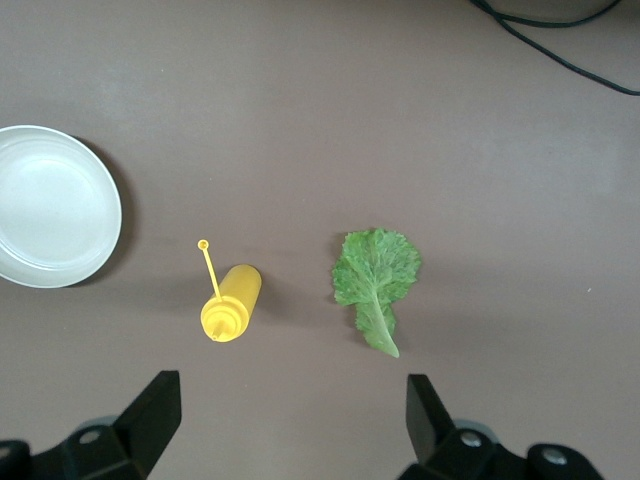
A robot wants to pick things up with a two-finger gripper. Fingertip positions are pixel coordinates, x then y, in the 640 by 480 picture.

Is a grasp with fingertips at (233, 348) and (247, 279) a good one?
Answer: Yes

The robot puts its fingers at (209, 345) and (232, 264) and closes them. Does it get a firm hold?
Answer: Yes

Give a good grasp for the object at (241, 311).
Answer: [[193, 326], [258, 293]]

